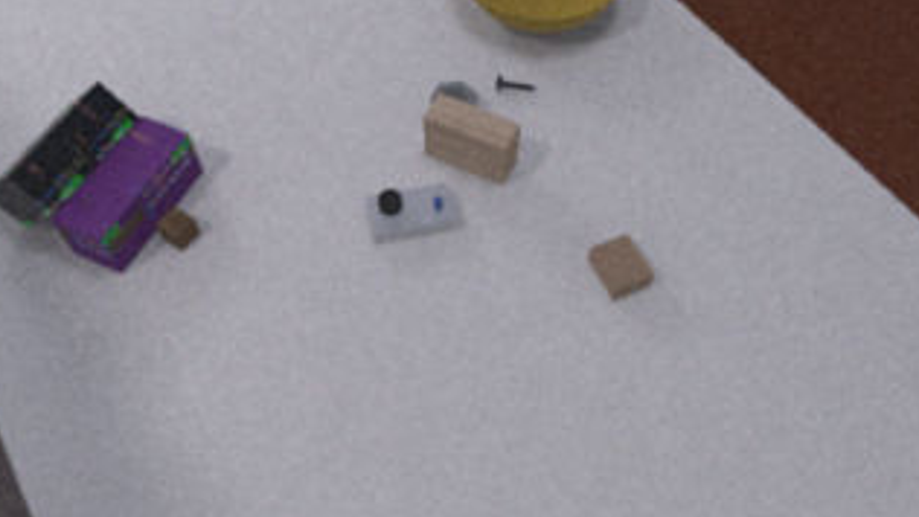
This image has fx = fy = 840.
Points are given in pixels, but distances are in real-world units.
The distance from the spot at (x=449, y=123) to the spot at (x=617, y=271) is 0.186 m.
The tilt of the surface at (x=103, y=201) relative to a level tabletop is 0 degrees.
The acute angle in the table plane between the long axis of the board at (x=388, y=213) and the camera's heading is 77 degrees.
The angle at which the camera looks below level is 58 degrees.
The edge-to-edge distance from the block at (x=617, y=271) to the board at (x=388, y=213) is 0.113 m.
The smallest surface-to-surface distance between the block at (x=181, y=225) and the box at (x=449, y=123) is 0.201 m.
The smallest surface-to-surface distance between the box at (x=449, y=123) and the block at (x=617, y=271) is 0.102 m.
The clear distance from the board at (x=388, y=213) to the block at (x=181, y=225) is 0.137 m.
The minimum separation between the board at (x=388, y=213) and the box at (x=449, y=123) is 0.029 m.
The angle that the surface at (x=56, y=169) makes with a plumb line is 45 degrees.
